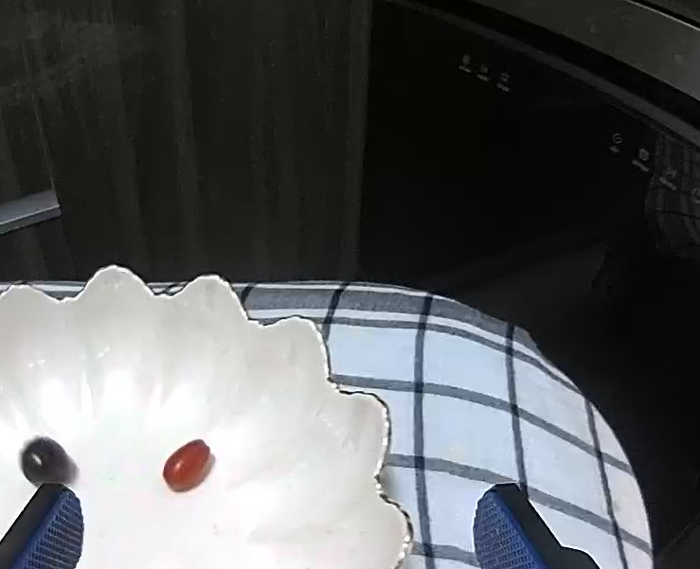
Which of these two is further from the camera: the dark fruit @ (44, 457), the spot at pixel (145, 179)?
The spot at pixel (145, 179).

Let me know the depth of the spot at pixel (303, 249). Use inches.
34.9 inches.

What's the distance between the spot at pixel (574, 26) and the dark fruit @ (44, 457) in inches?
19.2 inches.

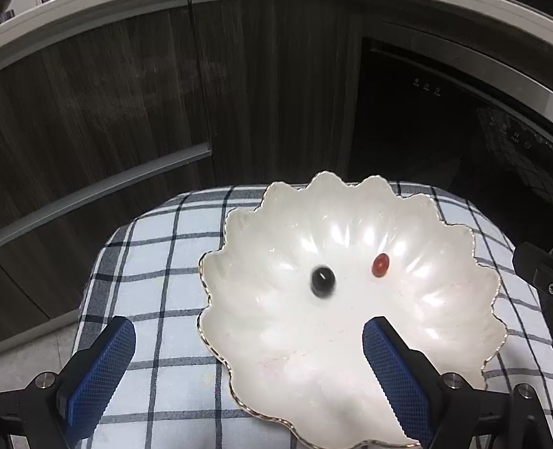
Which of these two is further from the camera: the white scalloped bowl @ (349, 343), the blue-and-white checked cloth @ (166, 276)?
The blue-and-white checked cloth.

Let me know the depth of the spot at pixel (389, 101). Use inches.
25.0 inches.

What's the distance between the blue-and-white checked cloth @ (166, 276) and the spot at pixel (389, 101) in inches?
24.5 inches.

